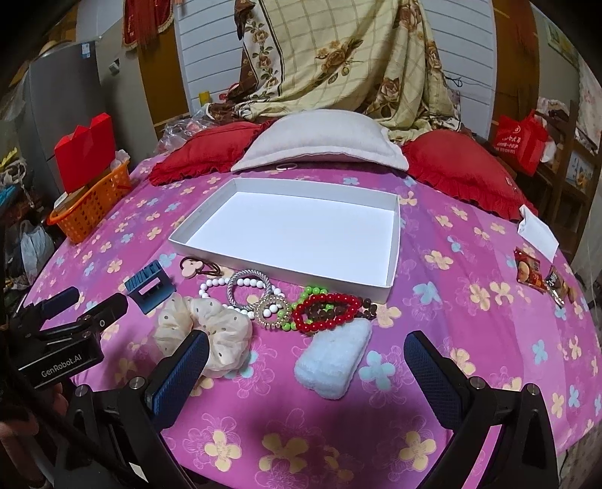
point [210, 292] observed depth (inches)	11.4
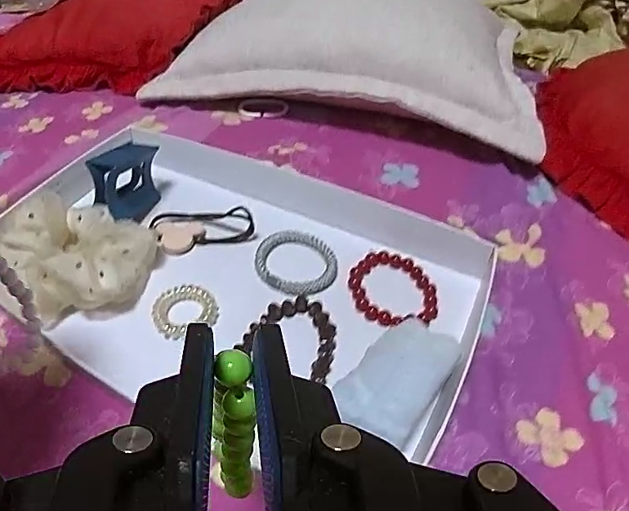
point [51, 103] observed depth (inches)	21.0
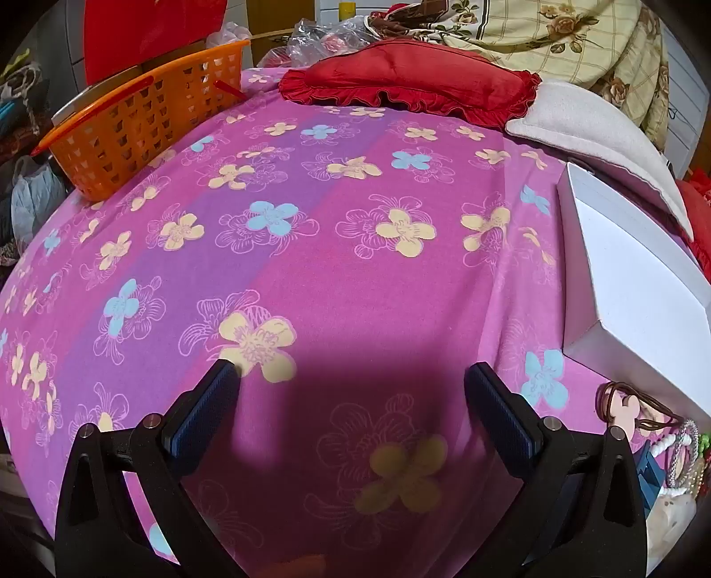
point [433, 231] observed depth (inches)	6.5
